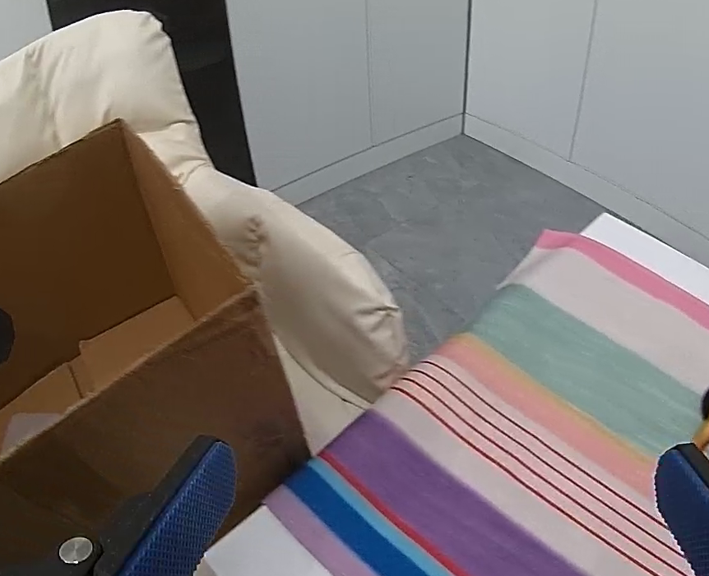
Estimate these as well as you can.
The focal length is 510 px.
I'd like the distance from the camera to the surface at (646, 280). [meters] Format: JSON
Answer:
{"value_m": 0.451}
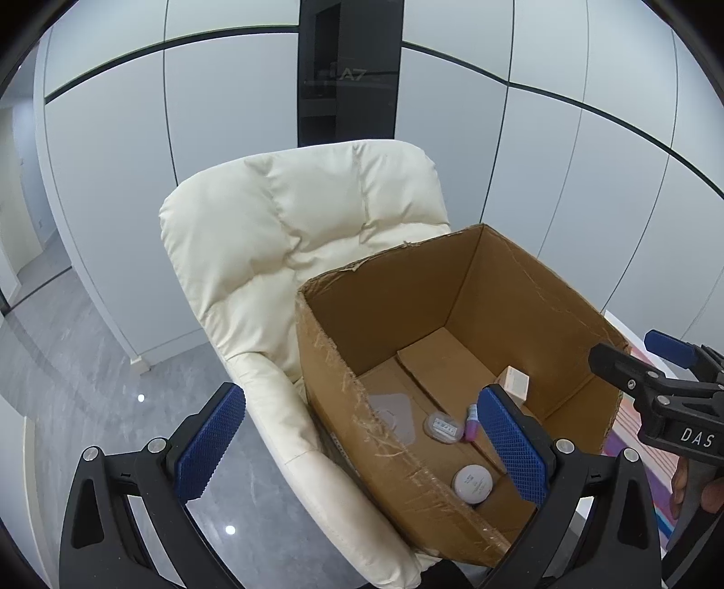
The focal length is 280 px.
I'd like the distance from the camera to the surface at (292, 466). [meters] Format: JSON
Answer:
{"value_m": 0.217}
